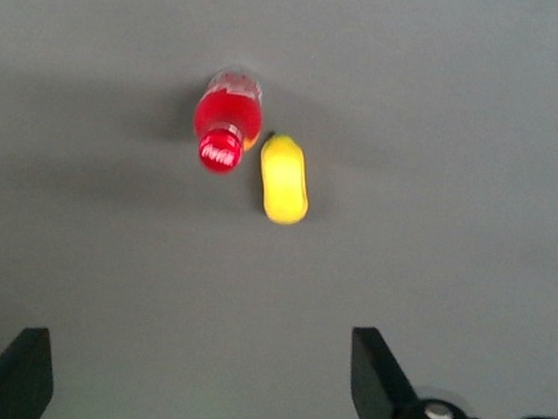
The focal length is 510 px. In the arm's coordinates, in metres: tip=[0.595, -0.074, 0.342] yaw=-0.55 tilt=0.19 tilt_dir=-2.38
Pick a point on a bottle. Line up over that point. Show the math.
Bottle: at (228, 114)
Going straight down, the gripper lands at: (227, 155)
Error right in the picture ~ 0.000 m
Error up in the picture ~ 0.020 m
Picture right, in the arm's axes = (cos(yaw), sin(yaw)) = (cos(-0.55), sin(-0.55)) = (0.853, -0.523)
Picture up, in the arm's axes = (-sin(yaw), cos(yaw)) = (0.523, 0.853)
Move = error right * picture right + error up * picture up = 0.000 * (0.853, -0.523) + 0.020 * (0.523, 0.853) = (0.010, 0.017) m
New position = tip + move = (0.595, -0.074) + (0.010, 0.017) = (0.605, -0.057) m
Distance to move = sqrt(0.010**2 + 0.017**2) = 0.01972 m
Lined up already (within 0.02 m)? 0.01972 < 0.02, so yes
